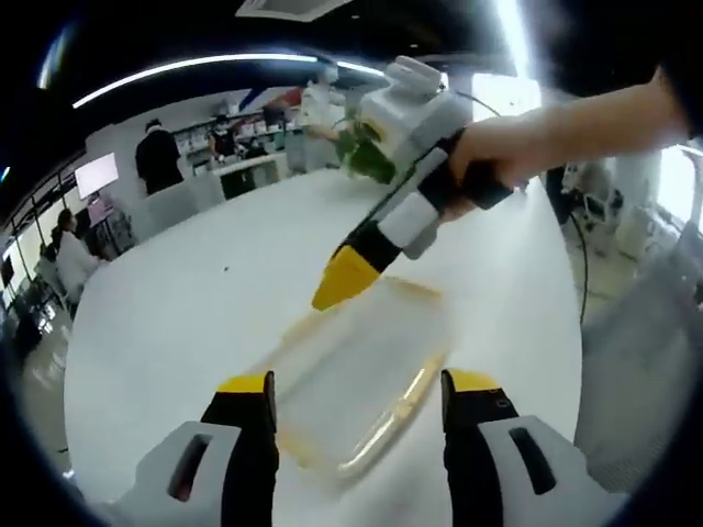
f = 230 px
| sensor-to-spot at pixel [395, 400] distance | 201mm. |
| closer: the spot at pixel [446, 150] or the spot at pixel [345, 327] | The spot at pixel [446, 150]. |
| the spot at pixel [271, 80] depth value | 3280mm. |
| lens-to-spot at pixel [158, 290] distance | 382mm. |
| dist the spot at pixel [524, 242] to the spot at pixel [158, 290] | 844mm. |
